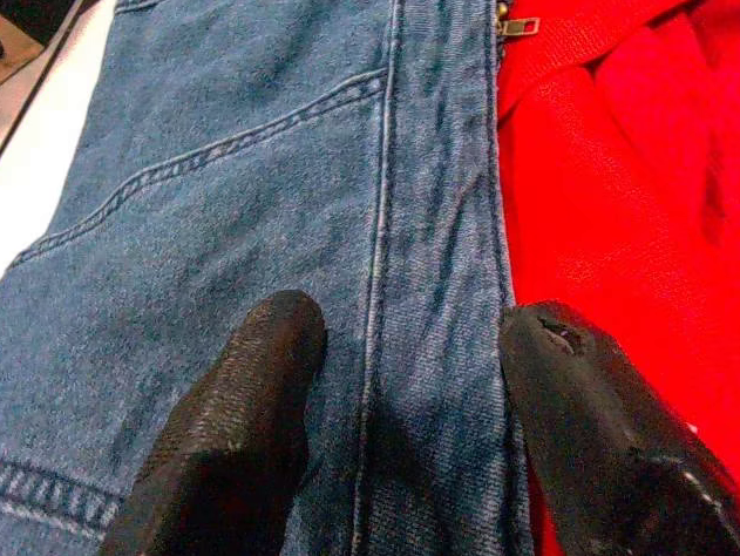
Measured from the camera, pixel (97, 337) is 12.8 centimeters away.
Measured from the camera, pixel (229, 95) is 16.7 centimeters away.
Measured from the camera, pixel (317, 441) is 10.0 centimeters away.
Measured from the camera, pixel (511, 477) is 8.7 centimeters away.
